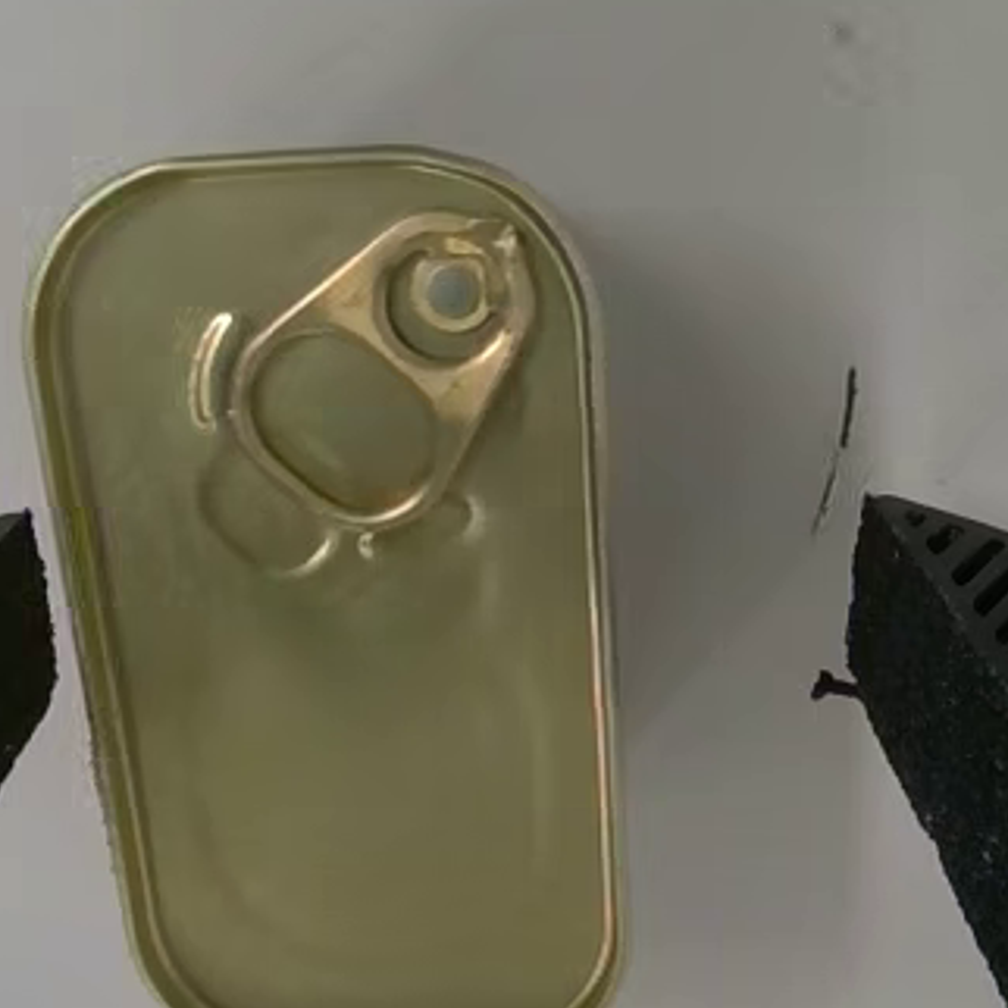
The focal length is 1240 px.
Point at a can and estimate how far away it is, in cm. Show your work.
Pixel: (317, 367)
Edge pixels: (74, 624), (606, 603)
Apparent size = √((606 - 74)² + (624 - 603)²) = 532 px
Real size ≈ 5.6 cm
Distance from the camera = focal length · real size / apparent size = 1240 · 5.6 / 532 = 13.1 cm
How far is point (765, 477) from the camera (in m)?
0.17
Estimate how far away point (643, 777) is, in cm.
18.5
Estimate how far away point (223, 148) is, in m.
0.17
